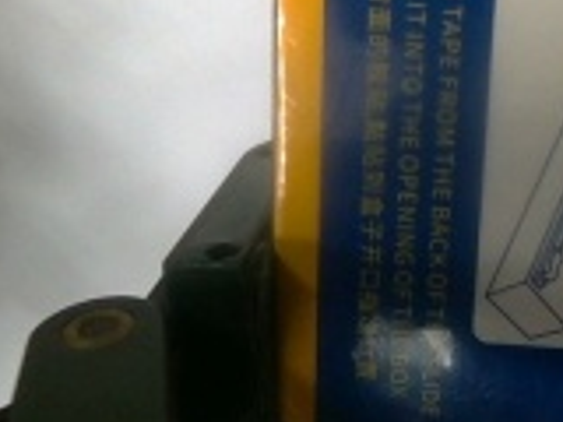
**How far does the spot at (x=100, y=265) lie from the point of view of this shot? Use a full sentence.**
The picture puts the spot at (x=100, y=265) at a depth of 26.7 cm.

**Could you check if the spot at (x=540, y=219) is closer to the camera than 9.6 cm? (yes/no)**
Yes

**Using depth, how far is the spot at (x=374, y=167) from the spot at (x=100, y=265)? Use a full sentence.**
The 3D distance between the spot at (x=374, y=167) and the spot at (x=100, y=265) comes to 20.4 cm.

